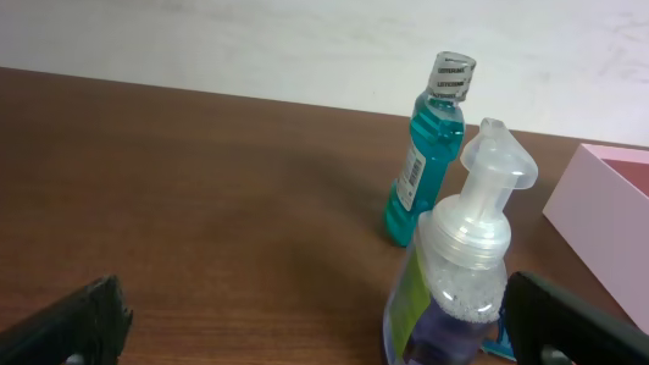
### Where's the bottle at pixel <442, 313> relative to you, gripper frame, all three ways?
right 6.0 centimeters, down 8.1 centimeters, forward 6.8 centimeters

